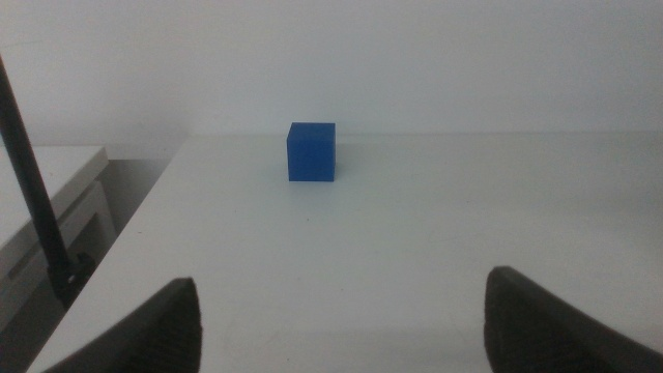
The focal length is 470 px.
### What width must the gripper clear to close on the blue cube? Answer in a sentence.
To grasp the blue cube, the gripper must open about 2.0 inches.

### In three-dimensional space, how far apart are the blue cube at (312, 136) and the black pole at (67, 274)? Answer in a sentence.
Measured point to point, the blue cube at (312, 136) and the black pole at (67, 274) are 11.0 inches apart.

